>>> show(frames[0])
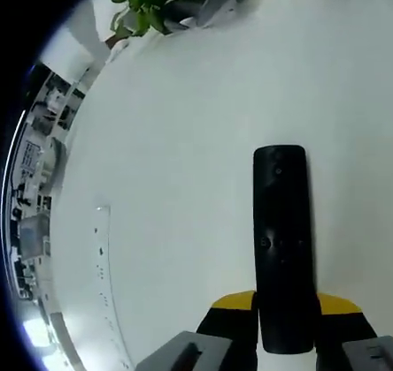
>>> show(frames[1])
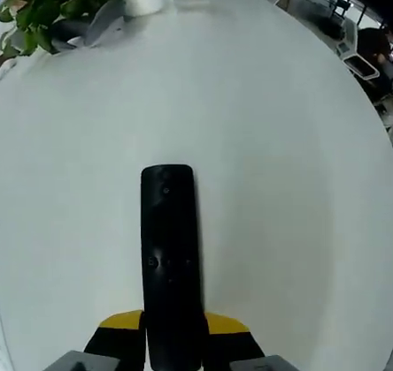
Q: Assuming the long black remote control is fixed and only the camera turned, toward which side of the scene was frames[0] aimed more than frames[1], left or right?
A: left
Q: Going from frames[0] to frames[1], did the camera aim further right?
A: yes
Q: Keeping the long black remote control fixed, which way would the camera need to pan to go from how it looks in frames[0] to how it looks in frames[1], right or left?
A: right
